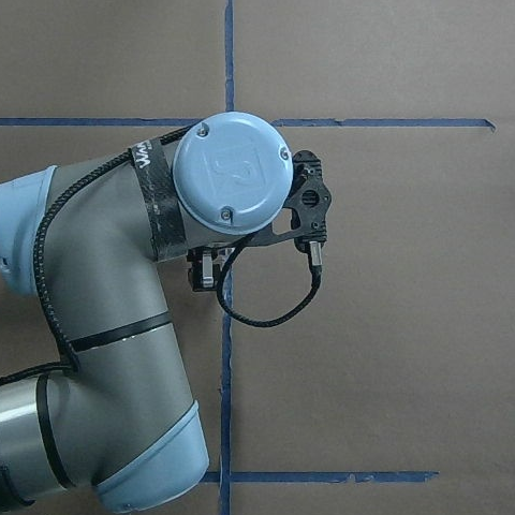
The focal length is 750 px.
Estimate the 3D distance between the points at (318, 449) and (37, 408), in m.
0.385
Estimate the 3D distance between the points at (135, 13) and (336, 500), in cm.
61.9
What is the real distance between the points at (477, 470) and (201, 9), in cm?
62.5
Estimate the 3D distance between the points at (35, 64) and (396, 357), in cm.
55.2
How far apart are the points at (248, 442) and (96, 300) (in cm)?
38.0
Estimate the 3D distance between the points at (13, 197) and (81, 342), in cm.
9.7
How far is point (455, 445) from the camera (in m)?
0.767
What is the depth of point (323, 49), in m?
0.934
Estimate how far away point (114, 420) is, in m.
0.451
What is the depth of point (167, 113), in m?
0.901
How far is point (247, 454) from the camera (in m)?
0.764
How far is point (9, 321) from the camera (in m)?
0.815
